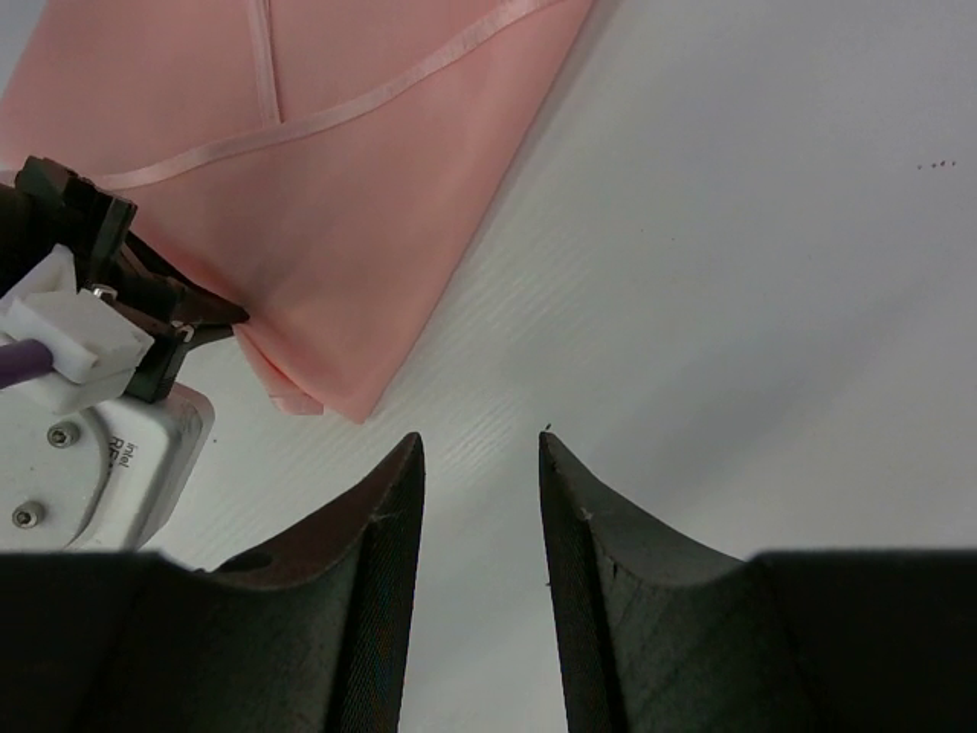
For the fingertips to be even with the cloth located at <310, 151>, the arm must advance 18 centimetres.
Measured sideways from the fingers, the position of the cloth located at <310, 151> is 8 centimetres to the left.
